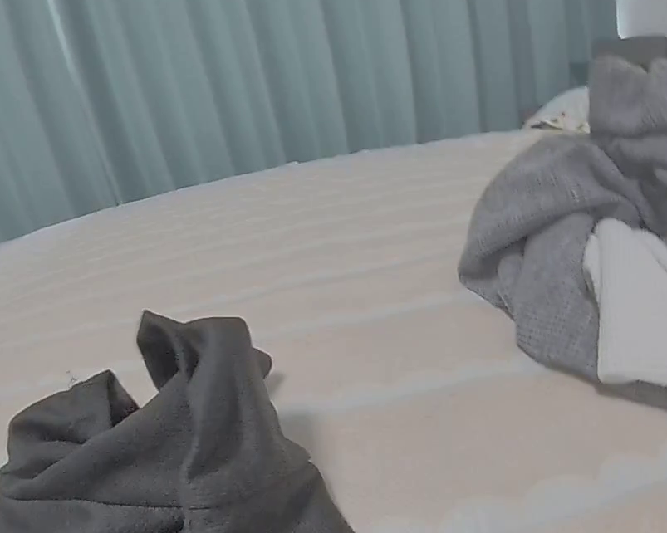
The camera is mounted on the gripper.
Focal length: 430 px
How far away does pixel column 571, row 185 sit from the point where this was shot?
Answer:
Close to 23 centimetres.
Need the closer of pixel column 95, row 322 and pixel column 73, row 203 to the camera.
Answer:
Pixel column 95, row 322 sits closer.
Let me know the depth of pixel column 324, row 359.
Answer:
21 centimetres from the camera.
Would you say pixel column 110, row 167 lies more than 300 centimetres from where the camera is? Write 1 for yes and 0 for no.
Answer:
0
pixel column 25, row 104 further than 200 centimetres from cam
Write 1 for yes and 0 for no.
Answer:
0
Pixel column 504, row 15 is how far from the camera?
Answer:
Roughly 125 centimetres.
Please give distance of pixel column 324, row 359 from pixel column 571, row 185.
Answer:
Roughly 17 centimetres.
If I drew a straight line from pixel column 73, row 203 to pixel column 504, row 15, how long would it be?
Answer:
I'd say 151 centimetres.
